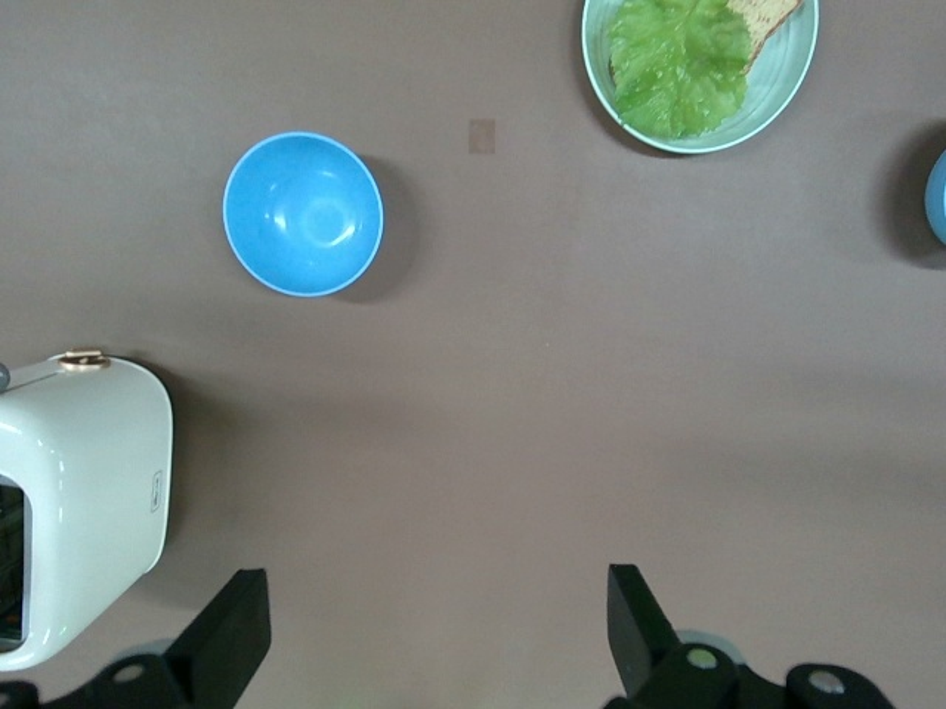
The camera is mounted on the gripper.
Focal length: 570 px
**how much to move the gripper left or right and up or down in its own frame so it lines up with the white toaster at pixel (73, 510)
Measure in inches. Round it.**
left 12 inches, down 3 inches

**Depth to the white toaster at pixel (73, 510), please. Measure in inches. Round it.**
17 inches

